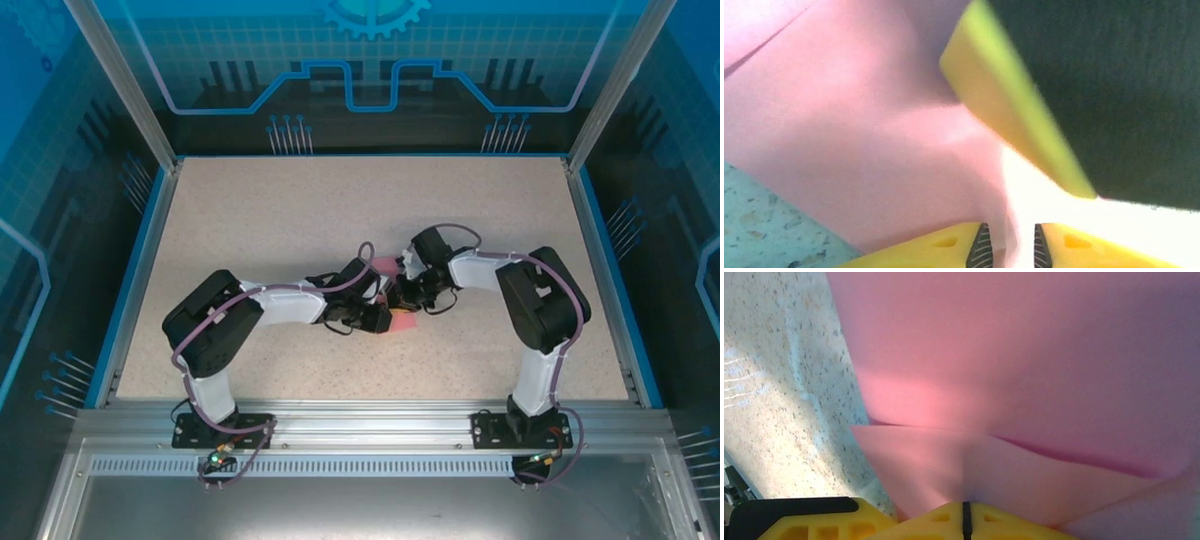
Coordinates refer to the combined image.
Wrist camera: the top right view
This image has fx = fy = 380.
How far would my fingertips travel in a straight line to get to the paper at pixel [840, 92], in inches? Tell me briefly.
About 2.1 inches.
